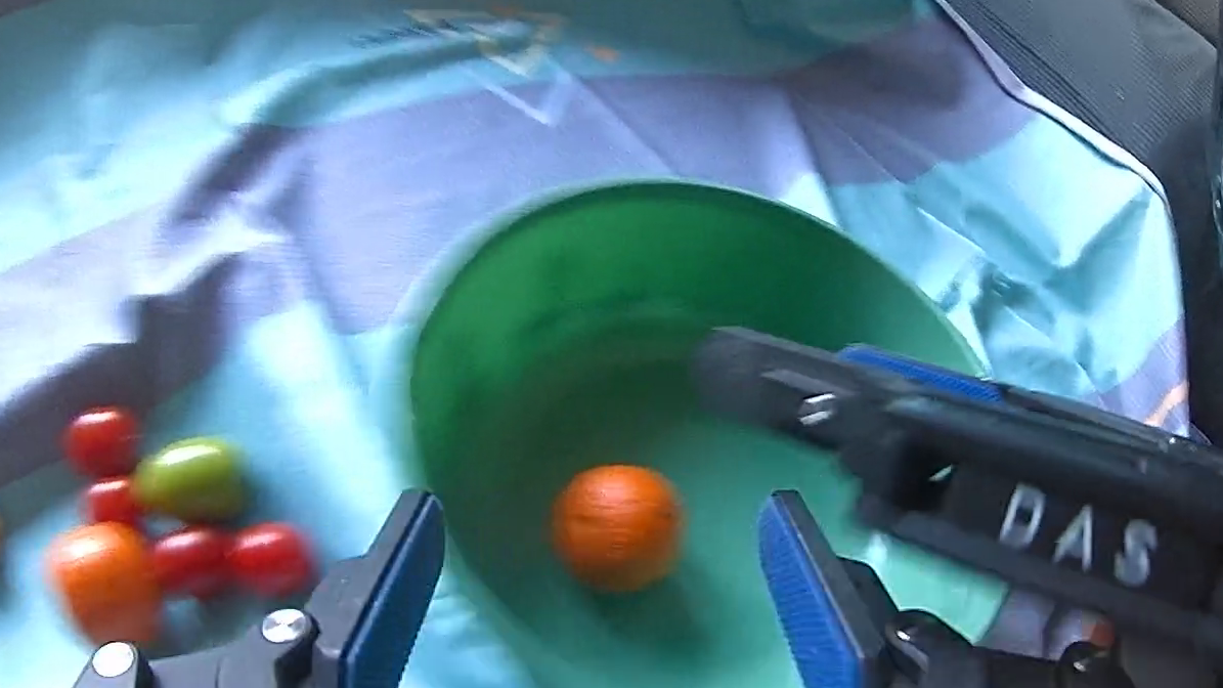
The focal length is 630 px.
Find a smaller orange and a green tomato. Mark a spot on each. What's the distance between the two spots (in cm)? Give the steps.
Smaller orange: pixel (615, 522), depth ≈ 18.6 cm
Green tomato: pixel (194, 480), depth ≈ 17.7 cm
Gap across the image ≈ 14.4 cm
Depth gap = 18.6 − 17.7 = 0.9 cm
Distance = √(gap across the image² + depth gap²) = √(14.4² + 0.9²) = 14.4 cm
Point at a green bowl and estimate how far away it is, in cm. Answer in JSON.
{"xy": [553, 351], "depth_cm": 25.9}
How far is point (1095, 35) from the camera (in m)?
0.447
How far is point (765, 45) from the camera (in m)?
0.542
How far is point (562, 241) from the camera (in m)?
0.232
